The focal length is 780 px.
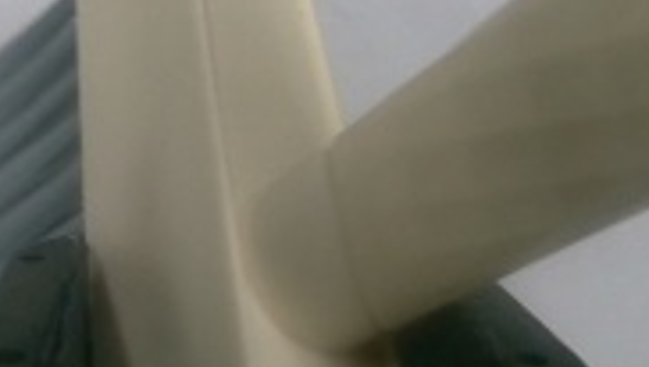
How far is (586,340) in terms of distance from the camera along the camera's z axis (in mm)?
193

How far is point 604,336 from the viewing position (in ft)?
0.639

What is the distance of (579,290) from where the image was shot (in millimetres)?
197

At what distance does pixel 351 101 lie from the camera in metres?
0.197

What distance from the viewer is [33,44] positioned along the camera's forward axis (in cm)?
17.3

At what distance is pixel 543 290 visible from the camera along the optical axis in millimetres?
194

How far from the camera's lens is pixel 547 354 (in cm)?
8.0
